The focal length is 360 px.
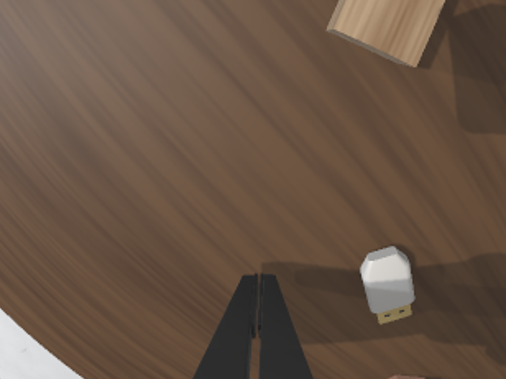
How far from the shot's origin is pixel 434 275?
0.133 metres

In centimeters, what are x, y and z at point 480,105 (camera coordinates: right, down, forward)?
(7.7, -2.8, 10.4)

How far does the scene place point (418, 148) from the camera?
0.112 m

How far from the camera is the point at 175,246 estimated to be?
0.136 metres

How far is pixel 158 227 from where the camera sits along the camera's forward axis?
133 millimetres

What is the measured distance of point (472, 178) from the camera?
0.376 feet

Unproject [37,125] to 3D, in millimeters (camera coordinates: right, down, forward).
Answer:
(-84, -22, 121)

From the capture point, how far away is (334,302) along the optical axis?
0.141m

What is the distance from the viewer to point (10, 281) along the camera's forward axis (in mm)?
157

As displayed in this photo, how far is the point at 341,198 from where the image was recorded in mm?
122

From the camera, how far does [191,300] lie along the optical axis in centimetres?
14.6
